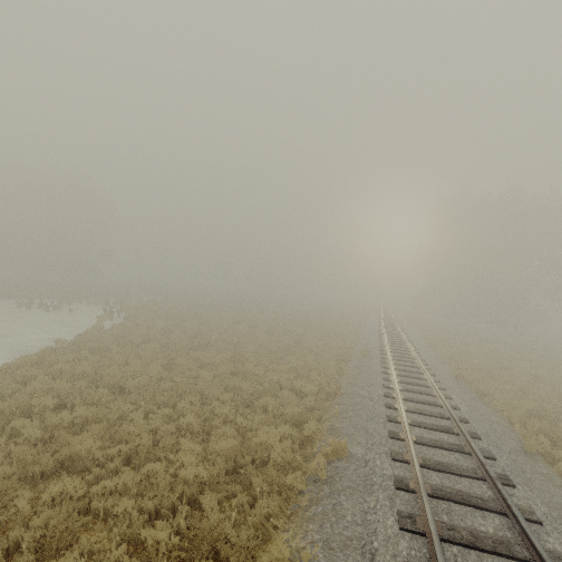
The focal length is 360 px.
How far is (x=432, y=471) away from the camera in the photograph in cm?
790

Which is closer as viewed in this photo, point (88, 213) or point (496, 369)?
point (496, 369)

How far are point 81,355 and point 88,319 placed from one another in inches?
547

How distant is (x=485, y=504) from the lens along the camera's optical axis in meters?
6.74

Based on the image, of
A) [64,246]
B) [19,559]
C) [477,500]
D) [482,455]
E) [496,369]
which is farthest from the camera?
[64,246]

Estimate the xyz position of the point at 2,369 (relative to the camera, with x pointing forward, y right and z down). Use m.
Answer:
(12.47, -10.05, 3.24)

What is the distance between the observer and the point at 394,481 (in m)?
7.20

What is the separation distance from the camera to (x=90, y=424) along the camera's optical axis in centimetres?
911

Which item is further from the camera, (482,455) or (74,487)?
(482,455)

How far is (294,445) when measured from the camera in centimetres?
885

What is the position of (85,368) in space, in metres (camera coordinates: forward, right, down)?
(12.72, -7.16, 3.24)

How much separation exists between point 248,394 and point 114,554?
24.3 feet

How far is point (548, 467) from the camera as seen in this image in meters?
9.34

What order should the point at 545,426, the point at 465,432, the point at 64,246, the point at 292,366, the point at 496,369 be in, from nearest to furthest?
1. the point at 465,432
2. the point at 545,426
3. the point at 292,366
4. the point at 496,369
5. the point at 64,246

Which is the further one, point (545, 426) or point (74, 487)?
point (545, 426)

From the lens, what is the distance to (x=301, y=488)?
7.12 metres

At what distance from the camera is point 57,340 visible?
54.2 feet

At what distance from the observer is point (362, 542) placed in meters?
5.61

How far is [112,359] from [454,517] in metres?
14.0

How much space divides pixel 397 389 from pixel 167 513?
945 centimetres

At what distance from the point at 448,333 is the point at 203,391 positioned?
33180 millimetres
